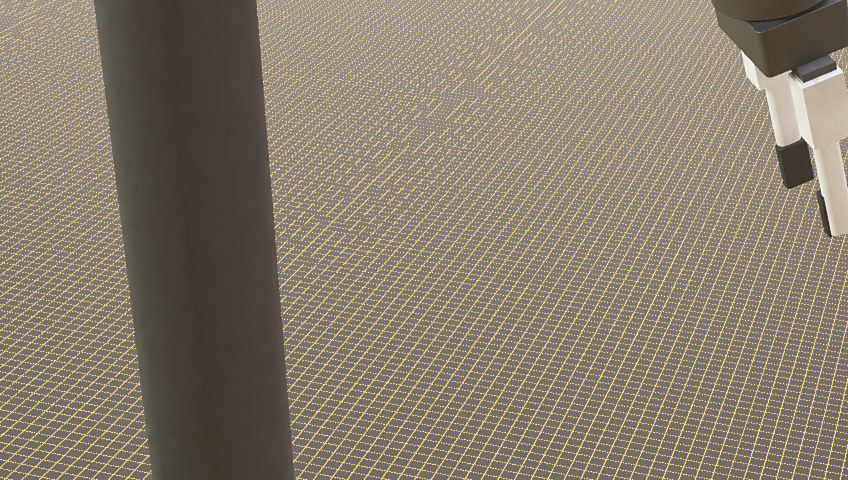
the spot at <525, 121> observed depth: 2.175 m.
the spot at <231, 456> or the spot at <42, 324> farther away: The spot at <42, 324>.
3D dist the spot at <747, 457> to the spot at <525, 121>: 0.802 m.
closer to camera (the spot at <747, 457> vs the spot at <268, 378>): The spot at <268, 378>.
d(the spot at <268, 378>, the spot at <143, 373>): 0.051 m.
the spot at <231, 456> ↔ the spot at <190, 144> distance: 0.139 m.
